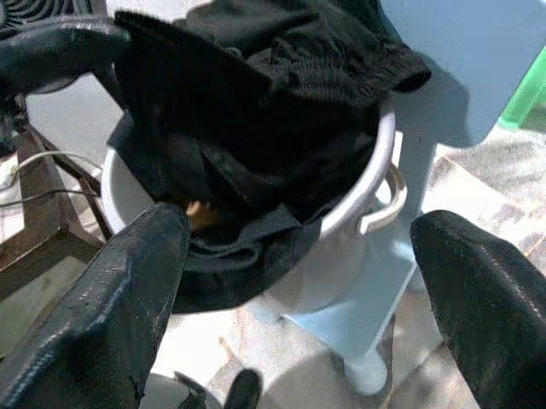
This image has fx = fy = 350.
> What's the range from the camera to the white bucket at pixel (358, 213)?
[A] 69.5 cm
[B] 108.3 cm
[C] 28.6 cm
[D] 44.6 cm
C
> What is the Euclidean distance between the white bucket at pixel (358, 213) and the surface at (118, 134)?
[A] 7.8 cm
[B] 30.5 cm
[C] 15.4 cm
B
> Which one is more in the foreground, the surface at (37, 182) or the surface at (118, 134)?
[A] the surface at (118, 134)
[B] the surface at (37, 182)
A
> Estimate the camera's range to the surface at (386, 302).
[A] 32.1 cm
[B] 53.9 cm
B
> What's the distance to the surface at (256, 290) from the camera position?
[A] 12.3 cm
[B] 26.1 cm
B
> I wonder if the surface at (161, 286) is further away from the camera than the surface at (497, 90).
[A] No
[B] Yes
A
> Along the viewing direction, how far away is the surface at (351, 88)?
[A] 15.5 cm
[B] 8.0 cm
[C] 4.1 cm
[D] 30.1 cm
D
